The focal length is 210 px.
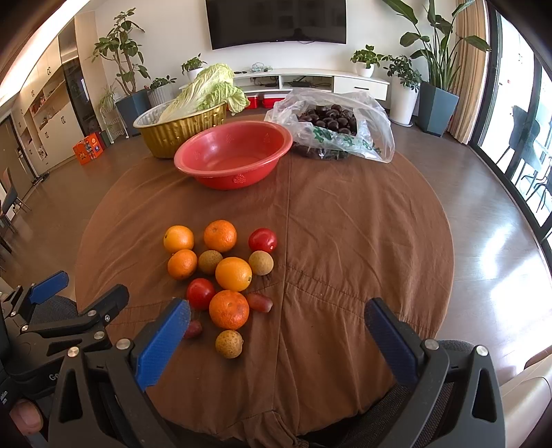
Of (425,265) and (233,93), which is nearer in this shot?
(425,265)

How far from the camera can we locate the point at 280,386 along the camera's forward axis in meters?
0.152

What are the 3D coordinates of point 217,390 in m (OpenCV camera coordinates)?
(-0.053, 0.137, 0.150)

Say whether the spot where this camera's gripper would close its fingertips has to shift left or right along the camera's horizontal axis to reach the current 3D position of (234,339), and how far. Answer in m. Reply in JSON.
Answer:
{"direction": "left", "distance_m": 0.038}

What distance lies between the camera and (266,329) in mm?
188

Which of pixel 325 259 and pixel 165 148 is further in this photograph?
pixel 165 148

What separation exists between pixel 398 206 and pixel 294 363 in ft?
0.869

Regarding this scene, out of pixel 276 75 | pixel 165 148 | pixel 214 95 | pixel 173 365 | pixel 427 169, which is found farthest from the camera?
pixel 276 75

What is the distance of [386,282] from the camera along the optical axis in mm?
209

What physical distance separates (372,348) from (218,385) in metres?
0.147

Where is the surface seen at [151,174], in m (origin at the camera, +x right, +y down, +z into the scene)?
(-0.270, -0.140, 0.383)

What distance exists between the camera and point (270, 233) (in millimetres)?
234

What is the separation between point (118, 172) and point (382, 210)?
2033mm

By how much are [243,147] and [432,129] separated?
2.276m

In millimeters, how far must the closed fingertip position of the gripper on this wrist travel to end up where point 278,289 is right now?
85

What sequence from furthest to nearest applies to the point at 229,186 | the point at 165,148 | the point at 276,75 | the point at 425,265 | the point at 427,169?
the point at 276,75
the point at 427,169
the point at 165,148
the point at 229,186
the point at 425,265

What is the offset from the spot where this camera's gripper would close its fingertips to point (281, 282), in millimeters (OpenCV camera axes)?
(4, 9, 89)

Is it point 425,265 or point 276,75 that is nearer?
point 425,265

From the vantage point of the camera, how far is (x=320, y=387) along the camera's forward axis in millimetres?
149

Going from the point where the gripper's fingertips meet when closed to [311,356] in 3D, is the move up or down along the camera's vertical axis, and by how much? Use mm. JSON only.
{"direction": "down", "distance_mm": 70}

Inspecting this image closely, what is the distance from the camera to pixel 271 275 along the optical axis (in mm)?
225

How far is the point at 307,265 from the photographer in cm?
23.1

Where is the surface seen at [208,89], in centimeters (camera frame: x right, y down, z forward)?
(-14.3, -31.3, 34.3)

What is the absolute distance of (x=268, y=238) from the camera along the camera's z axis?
23.1 cm

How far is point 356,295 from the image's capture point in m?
0.204

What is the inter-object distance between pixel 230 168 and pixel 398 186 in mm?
301

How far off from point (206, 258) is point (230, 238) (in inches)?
1.38
